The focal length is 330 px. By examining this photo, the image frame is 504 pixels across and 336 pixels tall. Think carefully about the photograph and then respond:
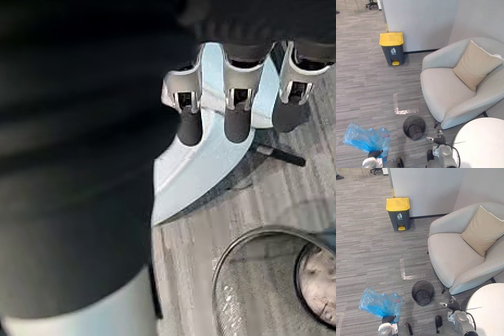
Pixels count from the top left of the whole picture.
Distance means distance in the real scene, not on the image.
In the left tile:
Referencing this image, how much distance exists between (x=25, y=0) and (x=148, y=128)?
0.026m

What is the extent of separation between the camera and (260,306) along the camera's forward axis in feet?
2.293

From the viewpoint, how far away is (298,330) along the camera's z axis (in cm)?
62.9

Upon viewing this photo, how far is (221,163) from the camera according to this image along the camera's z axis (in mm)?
502

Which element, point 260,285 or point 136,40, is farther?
point 260,285

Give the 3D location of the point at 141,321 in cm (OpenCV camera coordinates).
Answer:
(-0.5, 3.1, 7.0)

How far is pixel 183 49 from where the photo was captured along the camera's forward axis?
2.42 inches

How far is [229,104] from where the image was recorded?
153 millimetres

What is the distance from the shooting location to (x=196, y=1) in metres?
0.059

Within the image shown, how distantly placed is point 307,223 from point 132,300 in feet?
2.121

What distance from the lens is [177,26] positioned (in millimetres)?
57

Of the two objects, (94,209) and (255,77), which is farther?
(255,77)

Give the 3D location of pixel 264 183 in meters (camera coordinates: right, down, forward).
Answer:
(0.219, 0.035, 0.724)

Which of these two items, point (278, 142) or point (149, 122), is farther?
point (278, 142)

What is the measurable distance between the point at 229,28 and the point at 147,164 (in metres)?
0.037

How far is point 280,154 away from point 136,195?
0.667m

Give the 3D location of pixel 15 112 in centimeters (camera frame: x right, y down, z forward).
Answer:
(-2.1, -0.8, 5.0)

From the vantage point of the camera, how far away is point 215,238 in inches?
32.51

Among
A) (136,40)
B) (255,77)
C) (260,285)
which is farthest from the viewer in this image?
(260,285)

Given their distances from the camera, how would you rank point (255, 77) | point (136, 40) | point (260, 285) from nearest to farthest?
point (136, 40) < point (255, 77) < point (260, 285)

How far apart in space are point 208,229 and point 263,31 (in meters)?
0.802

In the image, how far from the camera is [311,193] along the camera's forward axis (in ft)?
2.087
